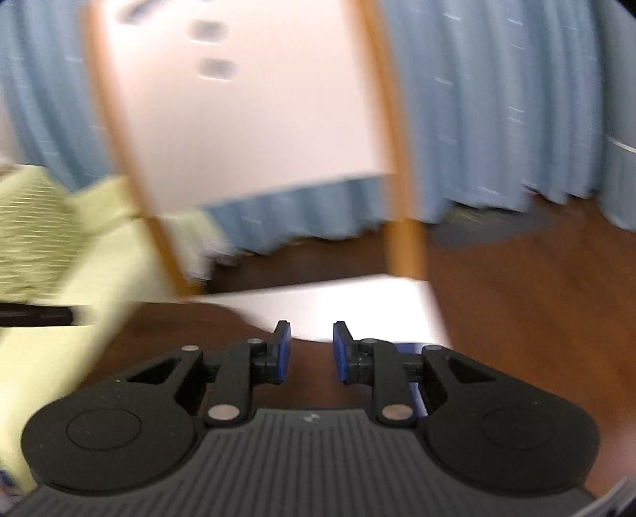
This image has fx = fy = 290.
Operator: Which is closer to where the photo was taken from, the spot at 408,189 or the spot at 90,293?
Robot: The spot at 408,189
Operator: Does the spot at 551,234 lie farther from the camera than the spot at 383,425? True or false?
Robot: True
Operator: Does the spot at 200,170 fall at a range of less than 20 centimetres from the camera? True or false?
Robot: False
Operator: What is the depth value of the spot at 183,187? Write numbers in words.
Robot: Thirty-seven centimetres
Operator: Give me the range from the camera to the spot at 511,201. Write numbers in words.
Robot: One hundred five centimetres
